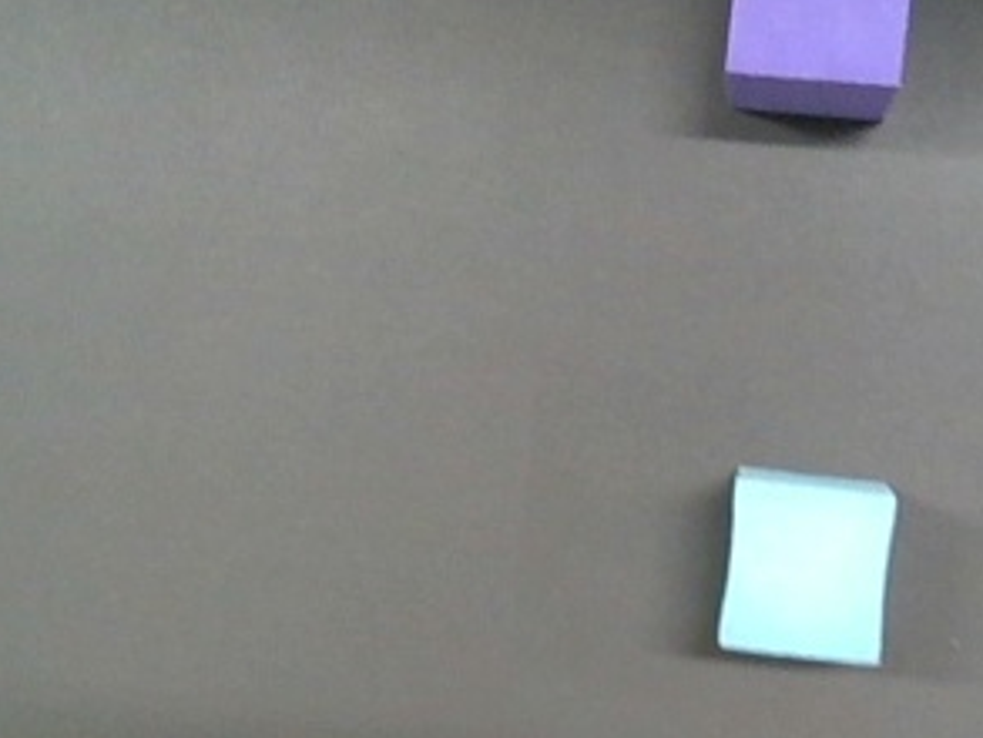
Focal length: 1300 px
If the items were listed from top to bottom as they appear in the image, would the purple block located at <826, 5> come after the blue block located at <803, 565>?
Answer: No.
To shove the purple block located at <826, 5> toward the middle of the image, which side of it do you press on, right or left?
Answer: Right.
